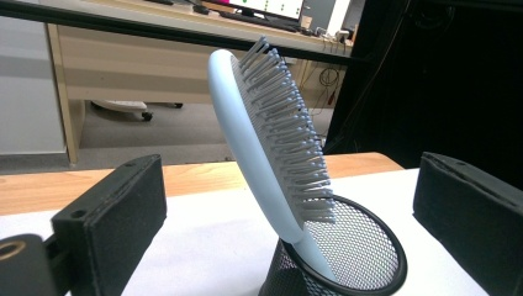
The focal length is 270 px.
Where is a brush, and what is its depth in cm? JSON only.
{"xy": [262, 114], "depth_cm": 12.5}
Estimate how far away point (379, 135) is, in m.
1.488
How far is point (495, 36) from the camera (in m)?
1.026
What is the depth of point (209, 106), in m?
2.203
